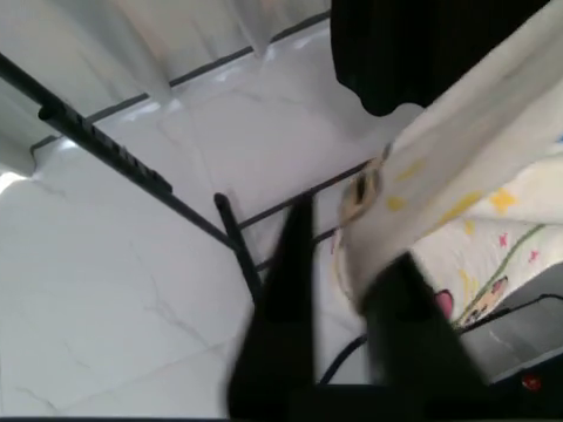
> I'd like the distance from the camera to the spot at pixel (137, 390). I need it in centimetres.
108.4 centimetres.
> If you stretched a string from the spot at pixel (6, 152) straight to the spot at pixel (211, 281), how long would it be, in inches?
The distance is about 33.7 inches.
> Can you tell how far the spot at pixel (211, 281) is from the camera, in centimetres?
About 114.5 centimetres from the camera.
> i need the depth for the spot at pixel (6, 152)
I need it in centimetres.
Its depth is about 132.4 centimetres.
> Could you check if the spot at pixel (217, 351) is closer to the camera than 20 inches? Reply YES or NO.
NO
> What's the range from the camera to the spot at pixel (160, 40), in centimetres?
Roughly 127.0 centimetres from the viewpoint.
